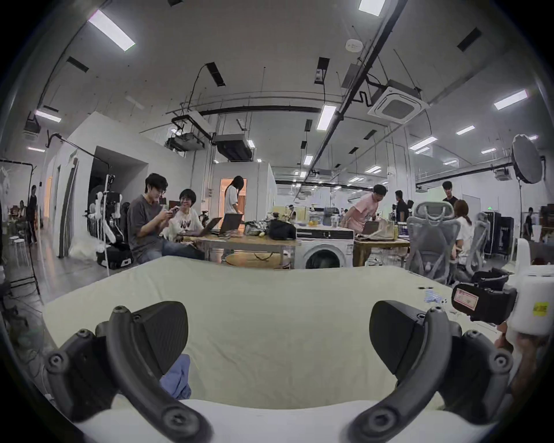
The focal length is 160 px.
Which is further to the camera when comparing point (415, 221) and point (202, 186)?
point (202, 186)

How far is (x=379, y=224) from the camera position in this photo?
5.467 feet

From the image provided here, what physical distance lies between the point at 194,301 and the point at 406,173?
25.376 ft

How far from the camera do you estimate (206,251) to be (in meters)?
1.564

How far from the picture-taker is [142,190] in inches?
146.31

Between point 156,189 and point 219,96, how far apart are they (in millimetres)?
5214

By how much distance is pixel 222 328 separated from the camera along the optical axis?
452 millimetres

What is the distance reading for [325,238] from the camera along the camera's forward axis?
1518mm

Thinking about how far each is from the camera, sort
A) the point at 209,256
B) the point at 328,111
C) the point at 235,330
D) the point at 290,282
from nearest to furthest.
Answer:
the point at 235,330, the point at 290,282, the point at 209,256, the point at 328,111

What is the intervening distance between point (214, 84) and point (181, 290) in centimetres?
609.7

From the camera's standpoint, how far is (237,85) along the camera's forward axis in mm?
4029

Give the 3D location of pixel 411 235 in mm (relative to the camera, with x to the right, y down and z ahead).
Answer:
(1191, 119, 1148)

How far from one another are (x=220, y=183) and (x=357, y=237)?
598.3cm

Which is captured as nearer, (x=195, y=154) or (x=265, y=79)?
(x=265, y=79)

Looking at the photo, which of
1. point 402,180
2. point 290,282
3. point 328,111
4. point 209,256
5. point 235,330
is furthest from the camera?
point 402,180

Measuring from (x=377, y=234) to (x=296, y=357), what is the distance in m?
1.568

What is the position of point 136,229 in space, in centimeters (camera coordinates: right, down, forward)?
(-132.4, 6.5, 117.1)

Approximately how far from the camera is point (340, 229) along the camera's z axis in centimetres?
153.0

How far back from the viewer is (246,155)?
5914 millimetres

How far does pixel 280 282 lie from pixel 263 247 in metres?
0.498

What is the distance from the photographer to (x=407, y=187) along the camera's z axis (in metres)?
5.260

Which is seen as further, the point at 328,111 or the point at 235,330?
the point at 328,111

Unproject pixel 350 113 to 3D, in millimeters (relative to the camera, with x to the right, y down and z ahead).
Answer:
(2868, -4257, 5130)
